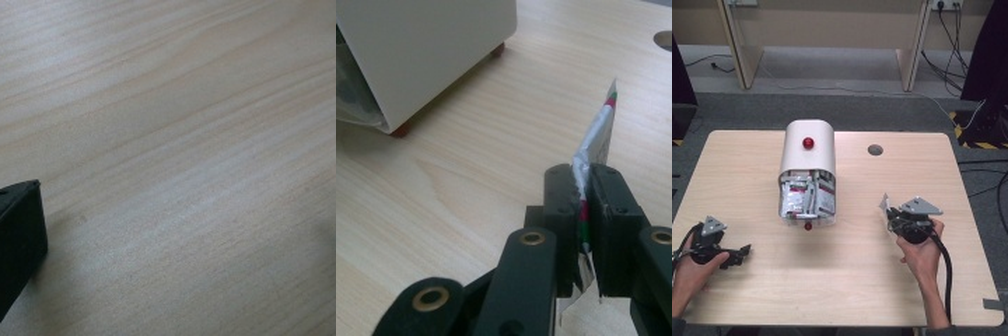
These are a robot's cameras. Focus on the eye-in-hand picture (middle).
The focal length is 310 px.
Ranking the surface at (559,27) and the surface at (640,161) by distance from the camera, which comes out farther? The surface at (559,27).
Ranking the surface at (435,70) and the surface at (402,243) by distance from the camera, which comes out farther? The surface at (435,70).
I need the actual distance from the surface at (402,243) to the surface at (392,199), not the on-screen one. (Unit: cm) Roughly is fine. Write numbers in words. Three centimetres.
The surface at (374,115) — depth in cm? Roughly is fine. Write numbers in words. Twenty centimetres.
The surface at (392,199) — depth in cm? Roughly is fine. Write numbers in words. Nineteen centimetres.
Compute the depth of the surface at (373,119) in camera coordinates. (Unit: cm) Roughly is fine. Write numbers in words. Twenty centimetres.
